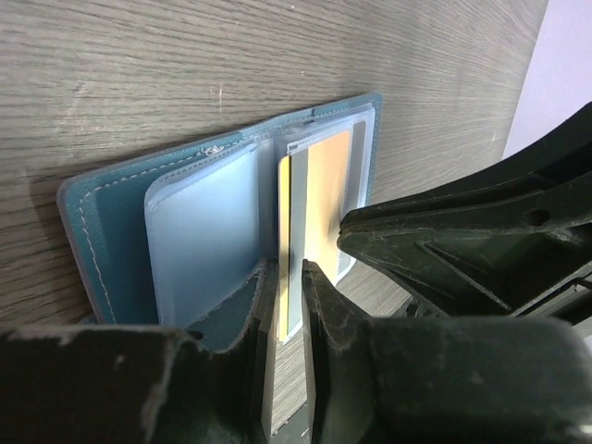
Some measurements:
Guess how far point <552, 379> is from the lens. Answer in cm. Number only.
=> 3.1
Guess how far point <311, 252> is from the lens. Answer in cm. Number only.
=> 16.4
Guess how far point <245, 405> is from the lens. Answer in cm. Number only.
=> 6.3
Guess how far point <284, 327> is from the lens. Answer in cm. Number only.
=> 16.5
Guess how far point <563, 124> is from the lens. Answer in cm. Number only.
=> 15.4
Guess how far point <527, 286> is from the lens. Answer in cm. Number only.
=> 15.1
